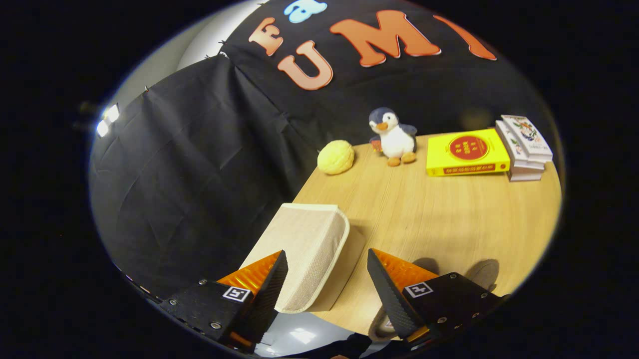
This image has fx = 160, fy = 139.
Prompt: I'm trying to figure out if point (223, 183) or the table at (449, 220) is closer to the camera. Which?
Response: table at (449, 220)

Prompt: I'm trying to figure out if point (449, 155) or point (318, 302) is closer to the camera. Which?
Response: point (318, 302)

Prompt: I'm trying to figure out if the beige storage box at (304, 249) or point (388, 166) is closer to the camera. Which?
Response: beige storage box at (304, 249)

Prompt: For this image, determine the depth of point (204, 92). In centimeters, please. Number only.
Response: 65.7

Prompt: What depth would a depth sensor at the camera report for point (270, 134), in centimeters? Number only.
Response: 101.9

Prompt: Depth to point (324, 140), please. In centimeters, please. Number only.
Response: 109.6

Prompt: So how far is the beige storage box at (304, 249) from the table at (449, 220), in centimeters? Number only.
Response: 34.1

